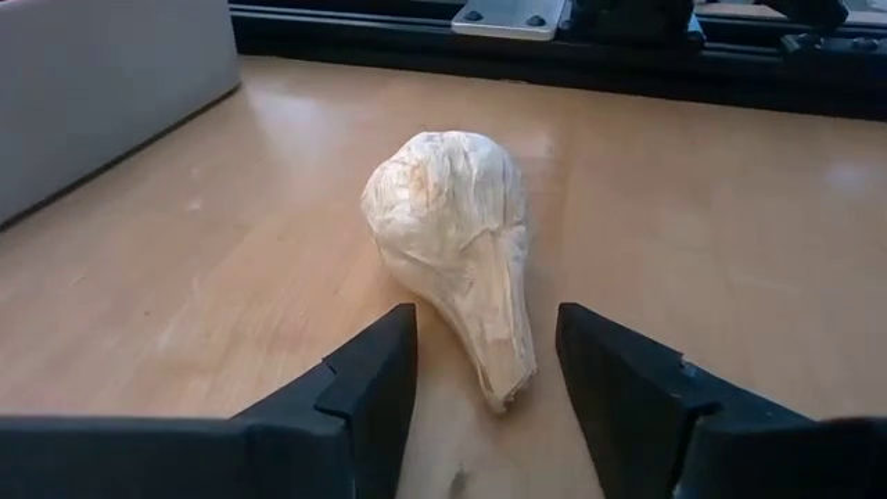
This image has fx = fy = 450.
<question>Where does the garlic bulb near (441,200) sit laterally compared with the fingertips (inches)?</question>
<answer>0.5 in to the left.</answer>
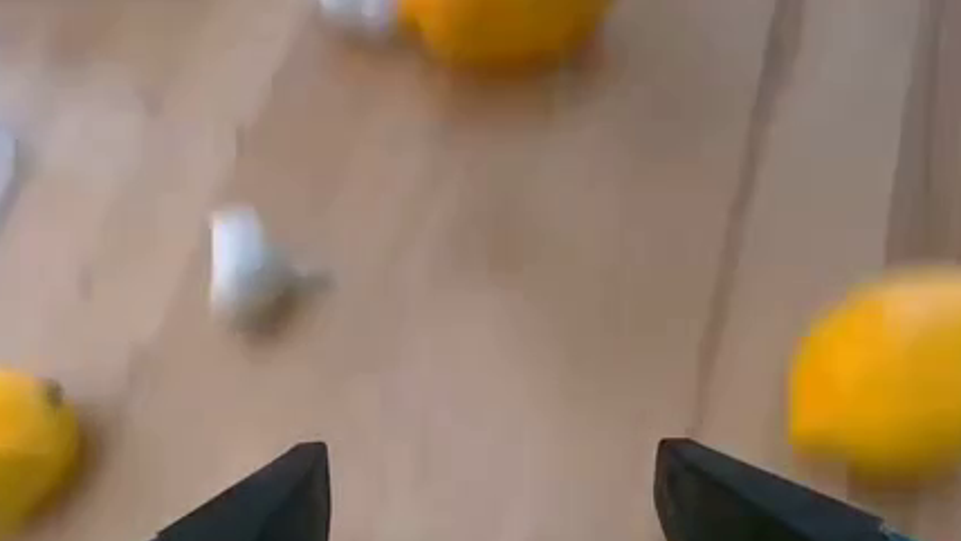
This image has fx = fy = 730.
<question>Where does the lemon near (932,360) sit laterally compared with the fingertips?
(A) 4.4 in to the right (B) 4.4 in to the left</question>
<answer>A</answer>
